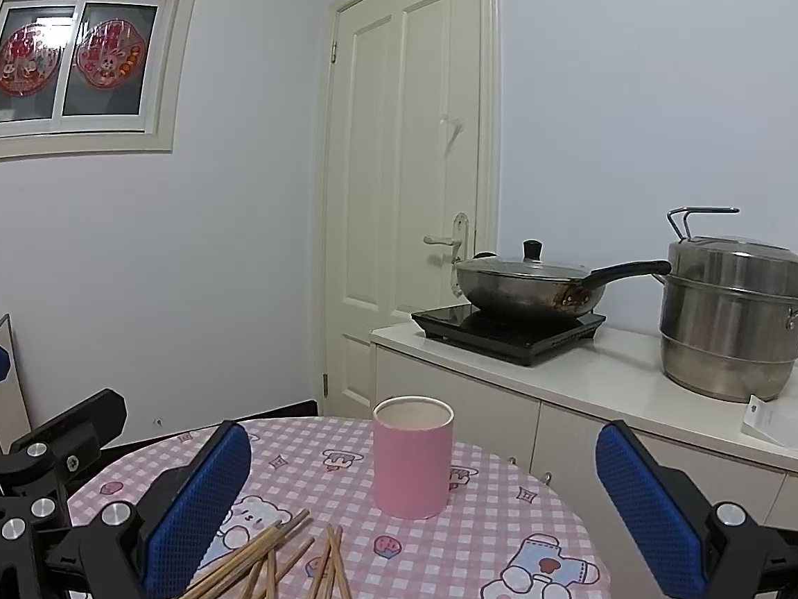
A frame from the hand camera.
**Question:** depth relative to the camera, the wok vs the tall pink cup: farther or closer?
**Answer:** Farther

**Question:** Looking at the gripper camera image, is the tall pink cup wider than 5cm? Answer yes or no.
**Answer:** Yes

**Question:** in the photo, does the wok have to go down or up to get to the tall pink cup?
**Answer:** Down

